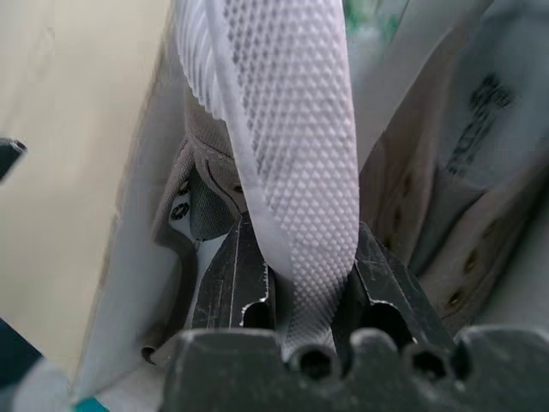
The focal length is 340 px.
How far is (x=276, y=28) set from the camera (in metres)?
0.06

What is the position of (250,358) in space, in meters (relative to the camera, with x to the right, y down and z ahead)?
(-0.003, 0.025, 0.055)

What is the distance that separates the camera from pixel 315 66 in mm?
55

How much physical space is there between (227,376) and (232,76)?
0.05 meters

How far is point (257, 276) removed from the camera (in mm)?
63

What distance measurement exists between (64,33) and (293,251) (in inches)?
9.81

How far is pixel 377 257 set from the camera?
0.232ft

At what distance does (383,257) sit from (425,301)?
0.01 metres

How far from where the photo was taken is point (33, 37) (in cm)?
23.5

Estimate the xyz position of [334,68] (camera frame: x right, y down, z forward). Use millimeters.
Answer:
(10, -22, 56)

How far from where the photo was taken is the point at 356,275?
0.07 meters

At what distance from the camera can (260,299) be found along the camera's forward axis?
59 mm

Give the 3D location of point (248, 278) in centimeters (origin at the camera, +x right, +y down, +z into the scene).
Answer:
(-0.4, 1.4, 6.2)

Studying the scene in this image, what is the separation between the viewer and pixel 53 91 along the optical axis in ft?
0.76

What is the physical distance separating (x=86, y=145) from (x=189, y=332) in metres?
0.20

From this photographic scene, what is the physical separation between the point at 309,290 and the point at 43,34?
0.27m

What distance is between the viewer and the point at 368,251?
2.83 inches

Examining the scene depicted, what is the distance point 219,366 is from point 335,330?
0.03 m
